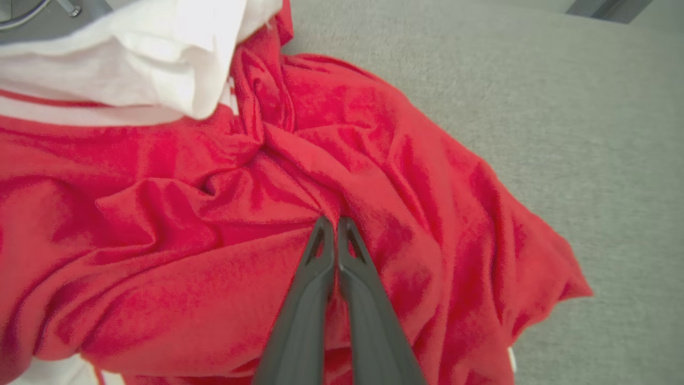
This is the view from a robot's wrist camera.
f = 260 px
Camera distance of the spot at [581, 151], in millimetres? Roughly 152 millimetres.
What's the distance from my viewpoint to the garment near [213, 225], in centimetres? It's 11.2 centimetres away.
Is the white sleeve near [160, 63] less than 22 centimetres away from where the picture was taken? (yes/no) yes
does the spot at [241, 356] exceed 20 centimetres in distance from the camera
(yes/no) no
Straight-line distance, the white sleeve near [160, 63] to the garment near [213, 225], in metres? approx 0.071 metres
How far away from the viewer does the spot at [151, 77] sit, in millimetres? I'd say 106 millimetres.
